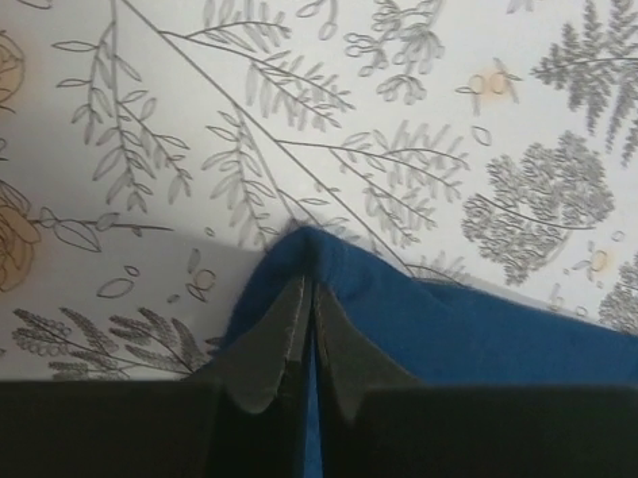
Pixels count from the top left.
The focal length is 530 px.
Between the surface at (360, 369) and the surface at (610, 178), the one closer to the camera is the surface at (360, 369).
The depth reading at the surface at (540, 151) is 0.188 metres.
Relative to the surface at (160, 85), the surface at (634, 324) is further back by 0.115 metres.
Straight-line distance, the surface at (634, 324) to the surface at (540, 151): 0.112 metres.
